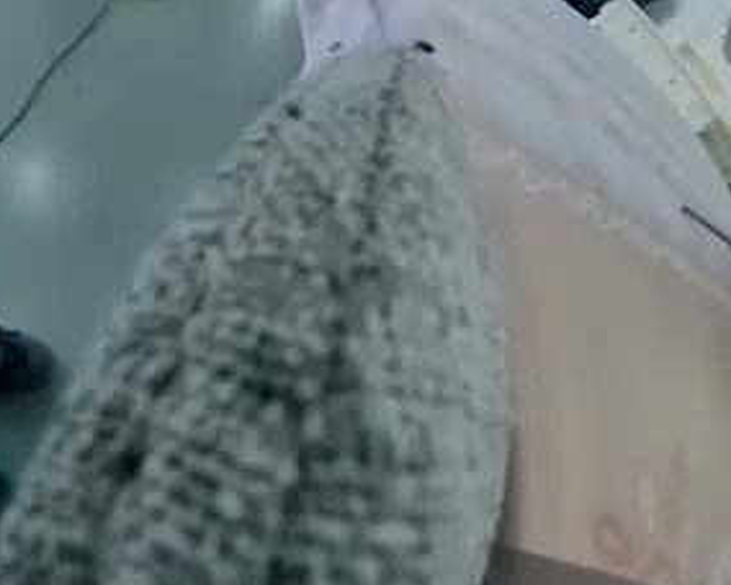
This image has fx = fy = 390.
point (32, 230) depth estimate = 0.664 m
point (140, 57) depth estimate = 0.986 m
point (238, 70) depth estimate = 1.157 m
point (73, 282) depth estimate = 0.683 m
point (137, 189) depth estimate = 0.837 m
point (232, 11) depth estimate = 1.279 m
